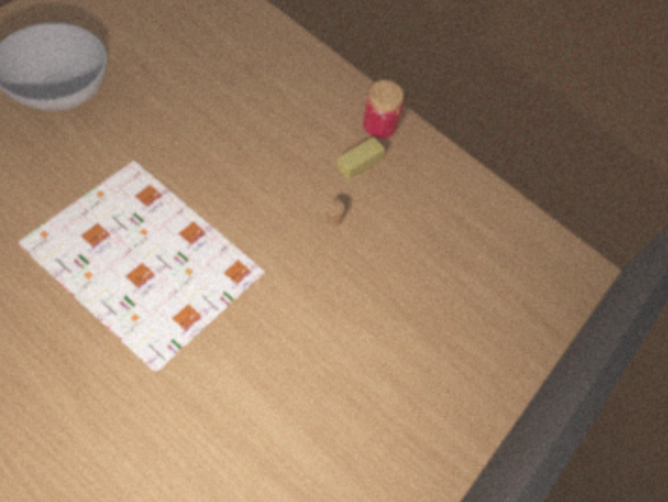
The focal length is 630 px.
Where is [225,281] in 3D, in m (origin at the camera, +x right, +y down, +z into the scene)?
(-0.163, 0.046, 1.003)

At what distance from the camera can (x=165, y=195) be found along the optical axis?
3.491ft

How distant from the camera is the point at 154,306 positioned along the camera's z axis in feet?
3.21

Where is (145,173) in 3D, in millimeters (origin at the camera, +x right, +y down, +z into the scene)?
(-306, -130, 1081)

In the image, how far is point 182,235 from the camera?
103.4cm

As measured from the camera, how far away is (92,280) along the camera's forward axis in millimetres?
993

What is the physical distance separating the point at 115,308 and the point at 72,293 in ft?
0.22

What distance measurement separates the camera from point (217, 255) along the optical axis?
1.02 metres

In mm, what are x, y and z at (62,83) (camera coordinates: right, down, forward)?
(-464, -293, 1147)

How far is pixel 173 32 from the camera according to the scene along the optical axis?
122.3cm

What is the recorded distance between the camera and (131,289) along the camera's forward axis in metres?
0.99

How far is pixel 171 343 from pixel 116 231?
208 millimetres

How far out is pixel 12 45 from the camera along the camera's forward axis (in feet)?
3.65

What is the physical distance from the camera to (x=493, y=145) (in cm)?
197.0
